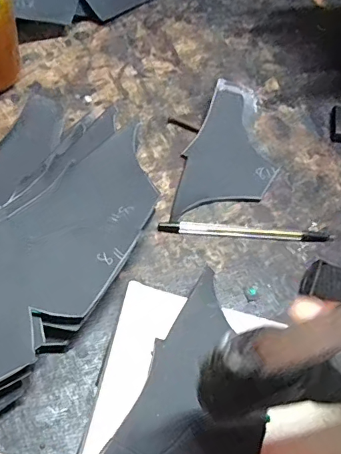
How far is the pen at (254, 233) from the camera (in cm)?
38.3
